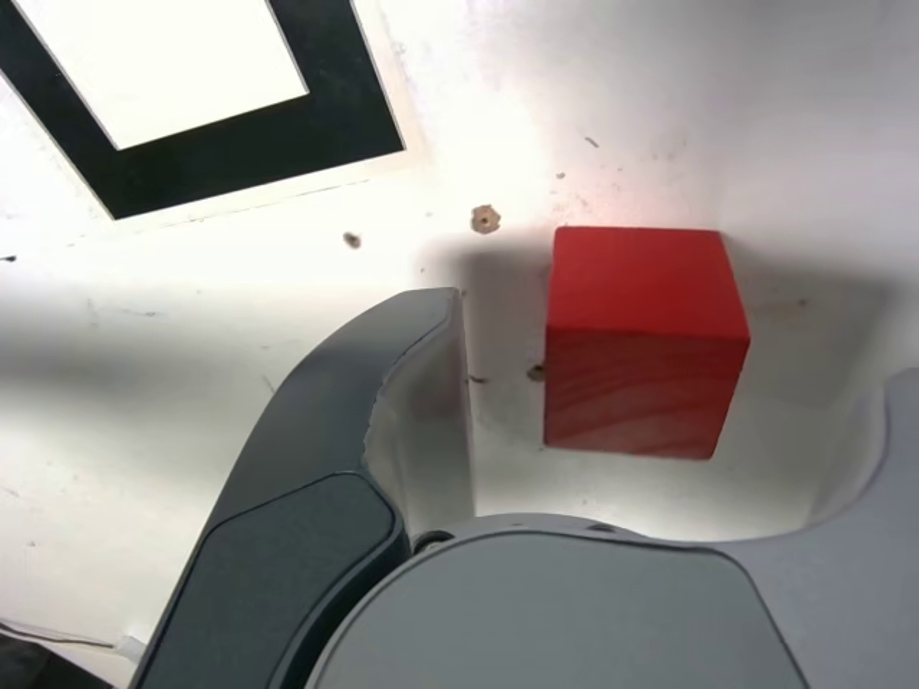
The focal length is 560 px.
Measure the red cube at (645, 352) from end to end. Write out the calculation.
True span: about 5.4 cm
Edges: (638, 454), (655, 230)
Span in pixels = sqrt((655 - 638)^2 + (454 - 230)^2) = 225 px
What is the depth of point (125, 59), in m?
0.134
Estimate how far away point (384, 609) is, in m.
0.056
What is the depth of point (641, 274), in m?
0.123
